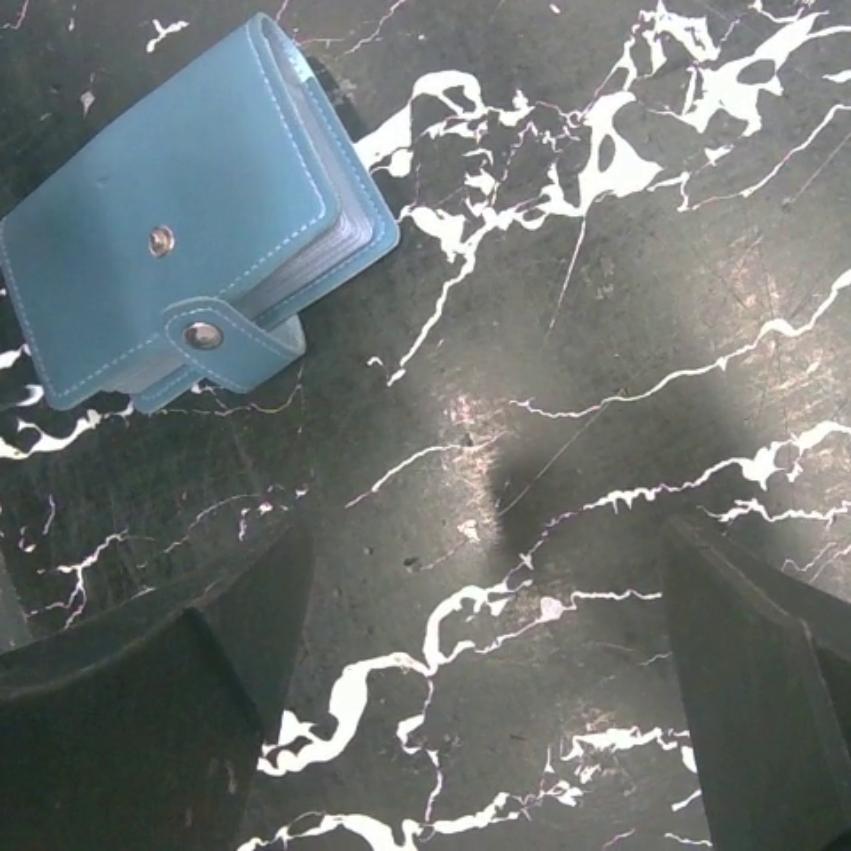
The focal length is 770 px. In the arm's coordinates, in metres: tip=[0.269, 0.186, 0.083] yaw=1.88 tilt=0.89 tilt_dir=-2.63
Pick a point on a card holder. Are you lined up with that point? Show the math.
Card holder: at (213, 213)
Spot straight below the gripper: (544, 499)
Error right in the picture ≈ -0.081 m
Error up in the picture ≈ 0.076 m
Picture right, in the arm's axes = (cos(yaw), sin(yaw)) = (cos(1.88), sin(1.88)) = (-0.304, 0.953)
Picture up, in the arm's axes = (-sin(yaw), cos(yaw)) = (-0.953, -0.304)
Move = error right * picture right + error up * picture up = -0.081 * (-0.304, 0.953) + 0.076 * (-0.953, -0.304) = (-0.048, -0.100) m
Target = tip + move = (0.269, 0.186) + (-0.048, -0.100) = (0.221, 0.086) m
Distance to move = sqrt((-0.048)^2 + (-0.100)^2) = 0.111 m
Lined up (within 0.02 m)? 0.111 >= 0.02, so no
